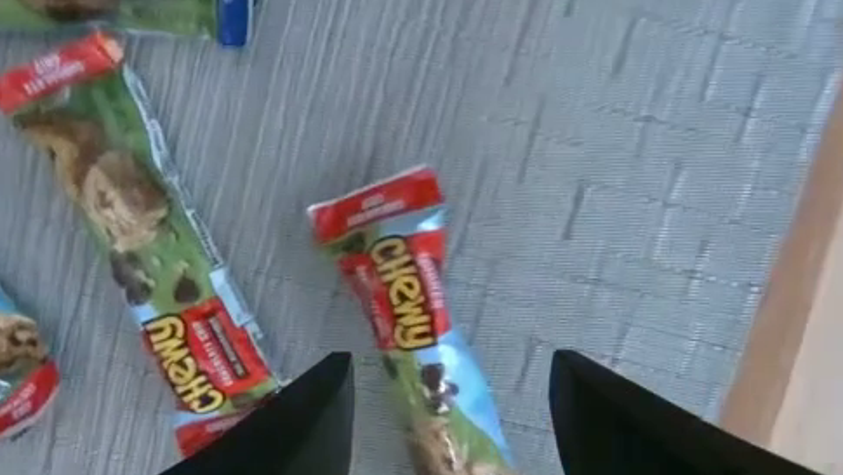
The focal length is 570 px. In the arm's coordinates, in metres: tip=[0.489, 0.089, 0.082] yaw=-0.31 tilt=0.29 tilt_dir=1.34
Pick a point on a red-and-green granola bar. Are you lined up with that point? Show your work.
Red-and-green granola bar: pixel (430, 367)
Spot straight below the gripper: (435, 327)
Error right in the picture ≈ -0.001 m
Error up in the picture ≈ -0.012 m
Picture right, in the arm's axes = (cos(yaw), sin(yaw)) = (cos(-0.31), sin(-0.31)) = (0.952, -0.305)
Picture up, in the arm's axes = (-sin(yaw), cos(yaw)) = (0.305, 0.952)
Move = error right × picture right + error up × picture up = -0.001 × (0.952, -0.305) + (-0.012) × (0.305, 0.952) = (-0.005, -0.011) m
New position = tip + move = (0.489, 0.089) + (-0.005, -0.011) = (0.484, 0.078) m
Length of the move = √((-0.005)² + (-0.011)²) = 0.012 m
Lined up (within 0.02 m)? 0.012 < 0.02, so yes
